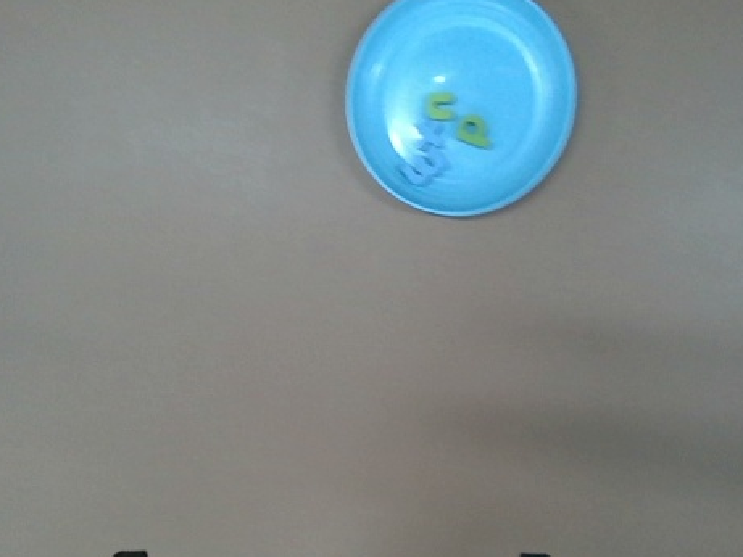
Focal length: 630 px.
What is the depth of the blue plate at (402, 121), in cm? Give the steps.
Physical size ≈ 20.3 cm
Opposite edges: (345, 97), (577, 97)
Apparent size = 577 - 345 = 232 px
Distance = focal length * physical size / apparent size = 630 * 20.3 / 232 = 55.1 cm
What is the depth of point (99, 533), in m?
0.69
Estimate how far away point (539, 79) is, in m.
0.55
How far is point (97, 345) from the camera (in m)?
0.65
